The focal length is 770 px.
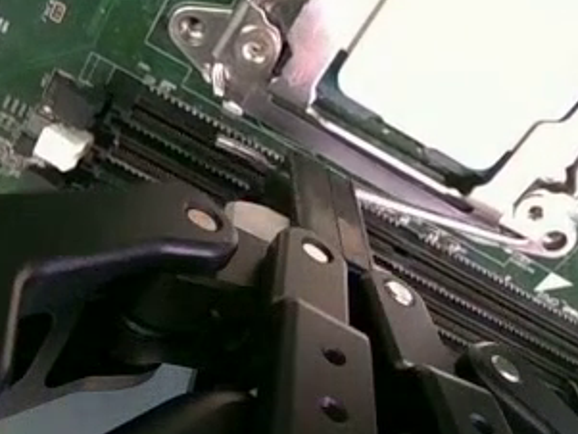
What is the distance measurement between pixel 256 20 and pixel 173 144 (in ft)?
0.110

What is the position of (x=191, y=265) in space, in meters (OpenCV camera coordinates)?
(-0.014, 0.007, 0.106)

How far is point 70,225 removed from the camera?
3.77 inches

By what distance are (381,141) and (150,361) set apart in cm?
7.5

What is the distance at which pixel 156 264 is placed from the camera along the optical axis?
0.102 metres

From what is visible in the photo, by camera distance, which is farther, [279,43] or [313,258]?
[279,43]

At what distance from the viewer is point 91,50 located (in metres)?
0.156

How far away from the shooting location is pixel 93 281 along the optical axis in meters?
0.094

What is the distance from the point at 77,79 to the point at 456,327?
0.106 metres

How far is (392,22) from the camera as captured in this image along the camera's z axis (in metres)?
0.144

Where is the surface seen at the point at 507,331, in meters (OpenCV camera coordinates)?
(0.054, 0.028, 0.189)

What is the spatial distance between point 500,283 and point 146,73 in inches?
3.76

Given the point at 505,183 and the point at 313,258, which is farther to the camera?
the point at 505,183

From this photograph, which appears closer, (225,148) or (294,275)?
(294,275)

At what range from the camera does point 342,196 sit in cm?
14.9

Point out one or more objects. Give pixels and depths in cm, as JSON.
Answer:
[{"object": "socket", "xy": [273, 14], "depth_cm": 14.7}]

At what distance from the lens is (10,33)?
0.155 metres

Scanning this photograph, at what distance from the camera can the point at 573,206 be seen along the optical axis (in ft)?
0.546
